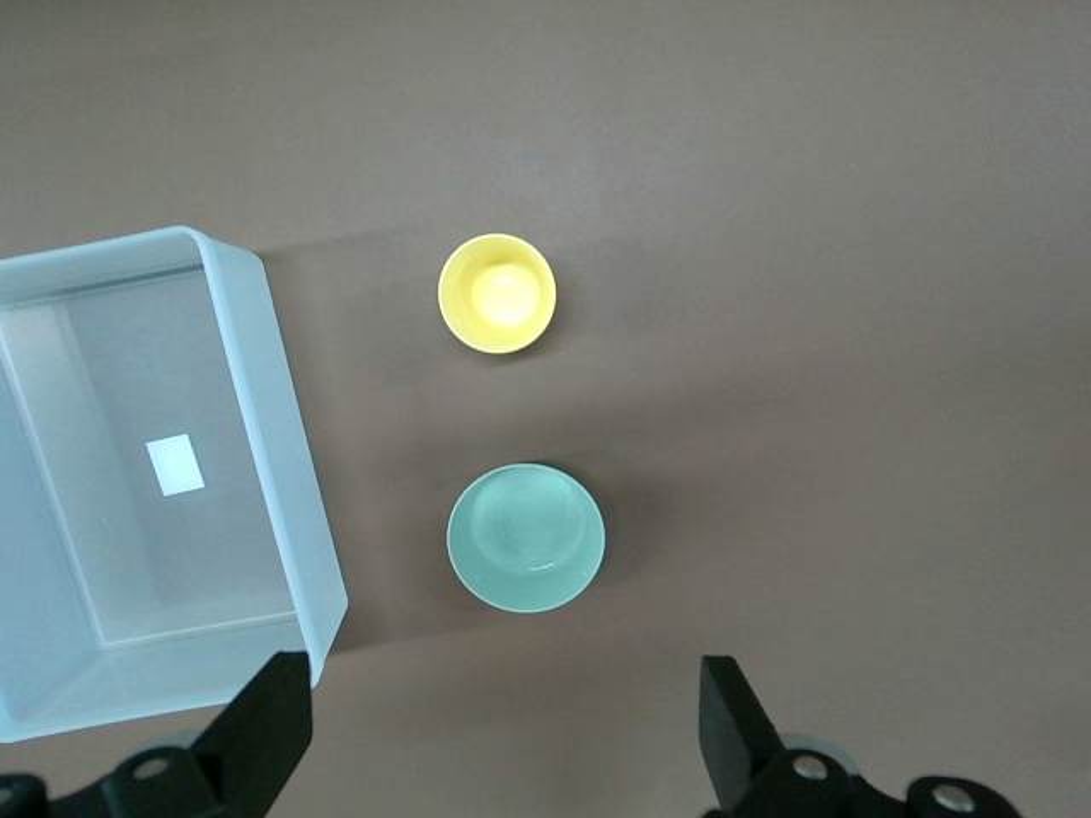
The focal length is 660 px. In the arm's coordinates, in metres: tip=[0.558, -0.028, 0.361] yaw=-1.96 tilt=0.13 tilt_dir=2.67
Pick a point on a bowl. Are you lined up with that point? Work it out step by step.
Bowl: at (524, 529)
Where the gripper would land: (541, 396)
Gap right in the picture ≈ -0.017 m
Gap up in the picture ≈ -0.111 m
Picture right, in the arm's axes = (cos(yaw), sin(yaw)) = (cos(-1.96), sin(-1.96)) = (-0.379, -0.925)
Picture up, in the arm's axes = (-sin(yaw), cos(yaw)) = (0.925, -0.379)
Move = gap right × picture right + gap up × picture up = -0.017 × (-0.379, -0.925) + (-0.111) × (0.925, -0.379) = (-0.096, 0.058) m
New position = tip + move = (0.558, -0.028) + (-0.096, 0.058) = (0.462, 0.030) m
Length of the move = √((-0.096)² + 0.058²) = 0.112 m
Lined up (within 0.02 m)? 0.112 ≥ 0.02, so no
